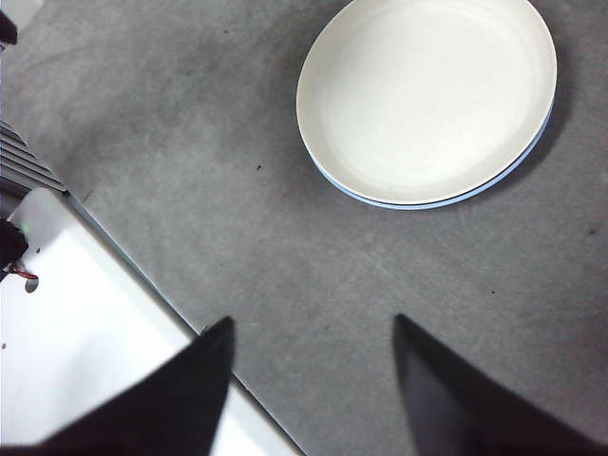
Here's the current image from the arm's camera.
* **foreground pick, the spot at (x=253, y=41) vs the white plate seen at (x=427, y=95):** white plate seen at (x=427, y=95)
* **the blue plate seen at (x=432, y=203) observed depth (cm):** 32.4
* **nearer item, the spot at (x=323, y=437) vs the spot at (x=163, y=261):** spot at (x=323, y=437)
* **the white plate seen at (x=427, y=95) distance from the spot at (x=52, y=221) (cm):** 41.7
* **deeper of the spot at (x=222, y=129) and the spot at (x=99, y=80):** spot at (x=99, y=80)
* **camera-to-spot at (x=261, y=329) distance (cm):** 36.1
